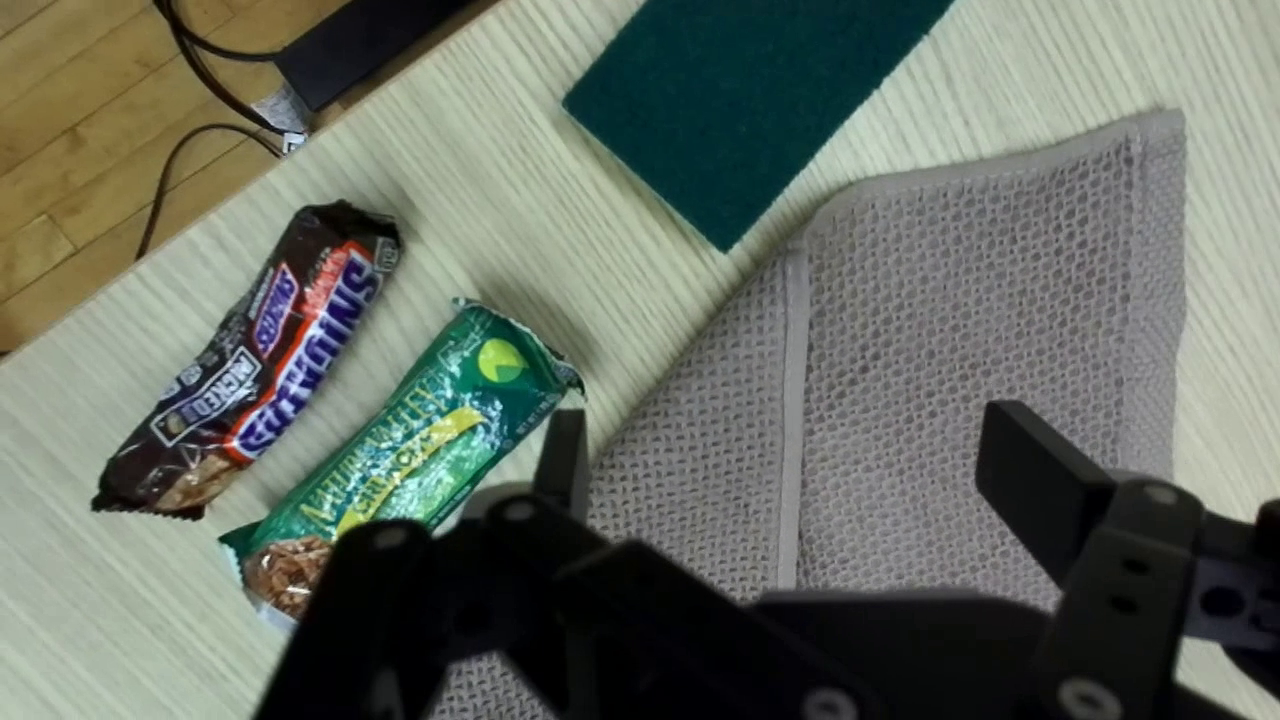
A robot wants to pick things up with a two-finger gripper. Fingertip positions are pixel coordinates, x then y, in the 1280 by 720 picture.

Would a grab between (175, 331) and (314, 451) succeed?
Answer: Yes

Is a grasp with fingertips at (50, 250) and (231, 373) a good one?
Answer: No

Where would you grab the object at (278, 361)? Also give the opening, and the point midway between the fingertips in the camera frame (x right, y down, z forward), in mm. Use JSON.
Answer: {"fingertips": [[189, 307], [347, 414]], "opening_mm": 59, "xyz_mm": [-124, 4, 240]}

